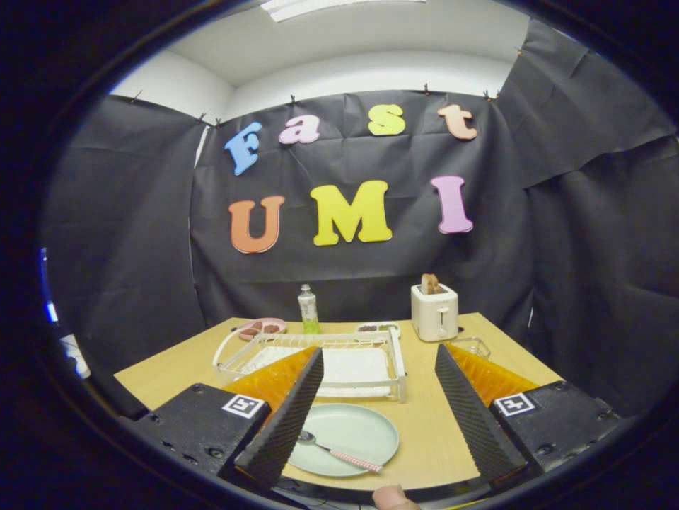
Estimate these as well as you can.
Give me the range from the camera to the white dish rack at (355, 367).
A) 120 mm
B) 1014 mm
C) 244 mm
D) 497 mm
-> D)
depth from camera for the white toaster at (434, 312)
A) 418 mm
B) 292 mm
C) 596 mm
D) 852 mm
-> C)
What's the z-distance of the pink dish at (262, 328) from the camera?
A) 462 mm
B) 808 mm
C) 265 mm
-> B)
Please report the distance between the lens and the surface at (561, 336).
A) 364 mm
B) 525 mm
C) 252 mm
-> B)
